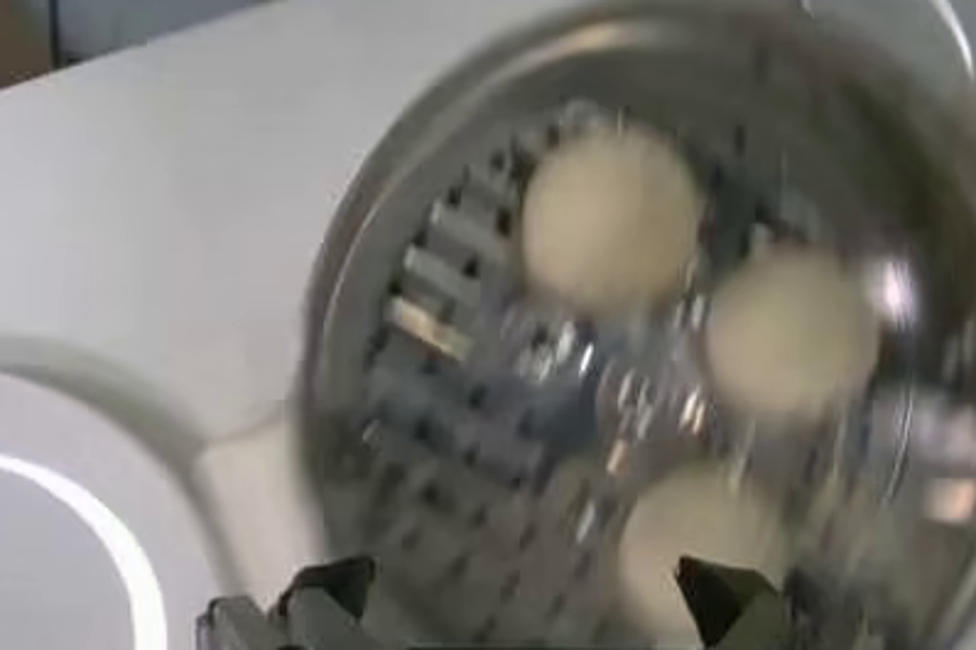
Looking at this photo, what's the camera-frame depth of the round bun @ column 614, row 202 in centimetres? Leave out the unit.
34.4
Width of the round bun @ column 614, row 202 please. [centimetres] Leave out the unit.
8.0
